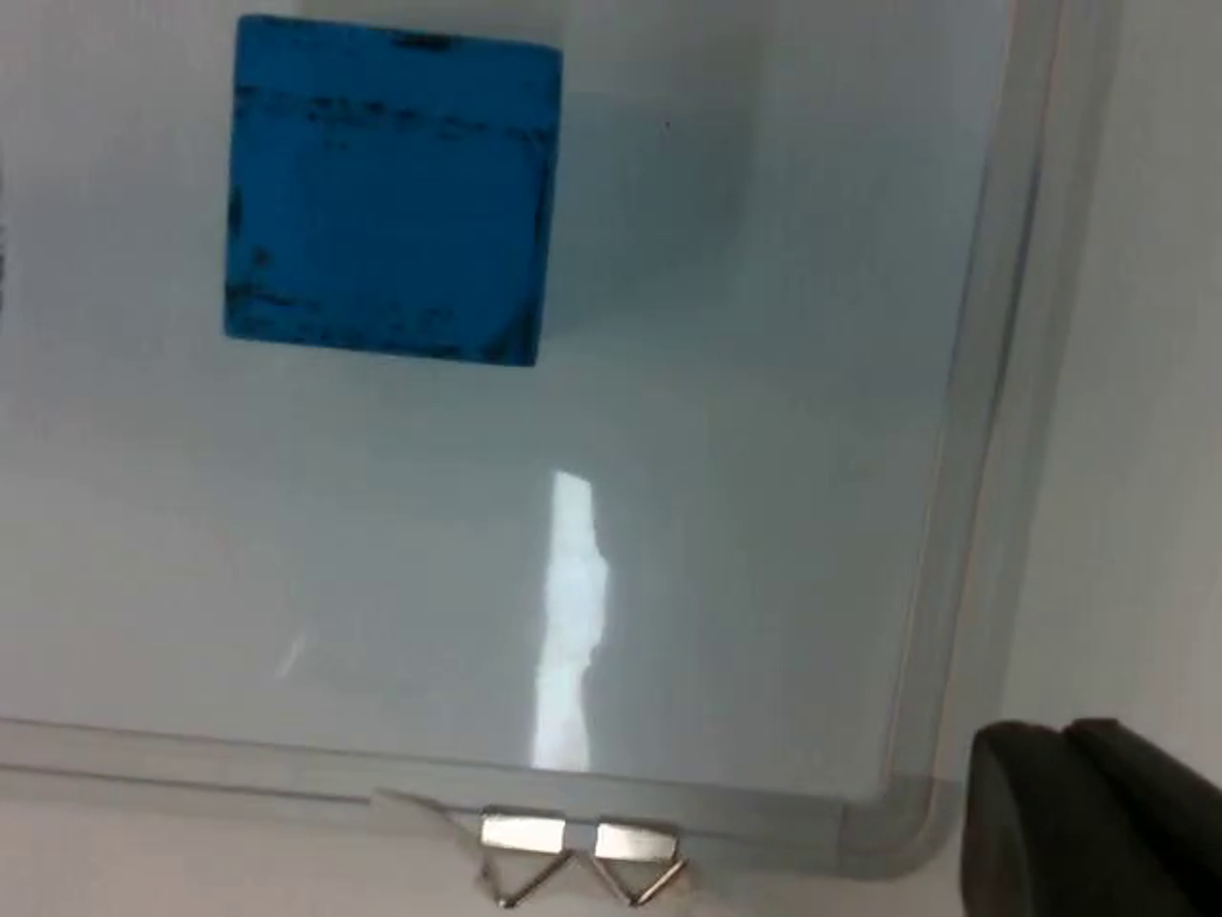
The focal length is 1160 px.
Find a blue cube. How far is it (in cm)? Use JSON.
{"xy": [390, 186], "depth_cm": 18.3}
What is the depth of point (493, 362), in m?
0.187
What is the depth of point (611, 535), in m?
0.245
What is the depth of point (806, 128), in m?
0.233
